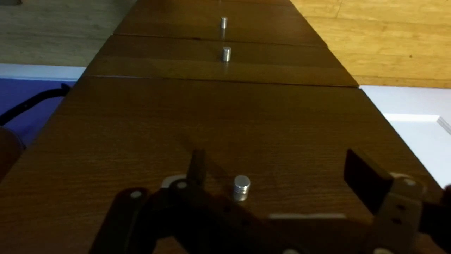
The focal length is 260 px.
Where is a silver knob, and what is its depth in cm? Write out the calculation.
Location: (241, 187)
Opposite edges: (240, 202), (242, 175)
Size in pixels = √((242 - 240)² + (202 - 175)²) = 27 px
True size ≈ 2.0 cm
Distance from the camera = focal length · true size / size in pixels = 260 · 2.0 / 27 = 19.3 cm
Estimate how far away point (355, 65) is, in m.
1.152
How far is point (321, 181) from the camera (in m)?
0.214
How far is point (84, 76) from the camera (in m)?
0.305
